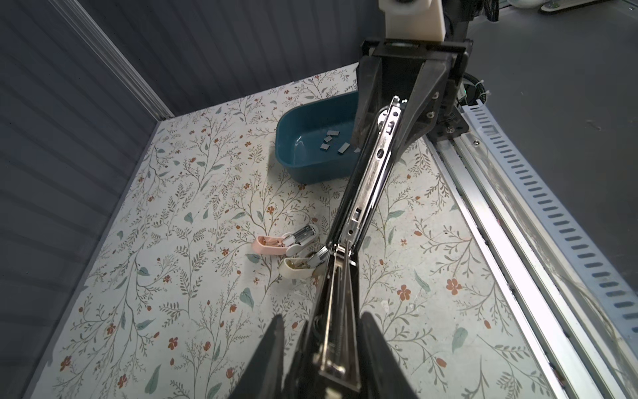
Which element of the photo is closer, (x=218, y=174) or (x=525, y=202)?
(x=525, y=202)

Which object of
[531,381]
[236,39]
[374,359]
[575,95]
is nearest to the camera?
[374,359]

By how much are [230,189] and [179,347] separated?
0.28 meters

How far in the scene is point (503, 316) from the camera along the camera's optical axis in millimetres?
268

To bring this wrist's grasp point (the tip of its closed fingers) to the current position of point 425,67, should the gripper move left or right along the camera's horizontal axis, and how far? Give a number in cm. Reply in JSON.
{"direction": "right", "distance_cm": 9.1}

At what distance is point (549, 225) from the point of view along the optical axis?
30.8cm

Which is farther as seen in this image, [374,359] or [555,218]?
[555,218]

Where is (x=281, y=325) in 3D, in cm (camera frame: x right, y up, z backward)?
(-1.5, -4.6, -8.8)

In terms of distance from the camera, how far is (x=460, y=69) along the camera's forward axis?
19.9 cm

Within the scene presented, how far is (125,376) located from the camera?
331mm

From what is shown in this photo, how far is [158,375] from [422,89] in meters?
0.47

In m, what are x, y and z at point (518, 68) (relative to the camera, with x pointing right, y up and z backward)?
(0.427, 0.262, -0.479)

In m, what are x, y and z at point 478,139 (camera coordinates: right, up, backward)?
(0.289, 0.102, -0.407)

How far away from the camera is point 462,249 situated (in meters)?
0.32

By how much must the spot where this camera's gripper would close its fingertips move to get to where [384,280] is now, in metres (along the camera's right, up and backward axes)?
(0.093, -0.057, -0.226)

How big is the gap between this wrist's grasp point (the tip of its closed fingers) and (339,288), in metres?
0.02

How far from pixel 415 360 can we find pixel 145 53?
91.0cm

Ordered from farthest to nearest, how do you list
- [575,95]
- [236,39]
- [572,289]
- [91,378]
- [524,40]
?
[236,39] → [524,40] → [575,95] → [91,378] → [572,289]

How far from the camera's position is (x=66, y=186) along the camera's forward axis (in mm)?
483

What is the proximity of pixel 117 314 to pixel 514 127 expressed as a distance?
2.522 feet

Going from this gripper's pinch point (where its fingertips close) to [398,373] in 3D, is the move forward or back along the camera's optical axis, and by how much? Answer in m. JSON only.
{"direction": "back", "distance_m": 0.029}

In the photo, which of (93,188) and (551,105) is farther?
(93,188)

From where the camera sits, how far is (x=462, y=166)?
1.276ft

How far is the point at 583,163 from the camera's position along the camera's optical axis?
0.34 meters

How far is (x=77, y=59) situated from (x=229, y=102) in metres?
0.35

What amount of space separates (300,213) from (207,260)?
0.608 feet

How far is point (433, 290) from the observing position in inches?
11.80
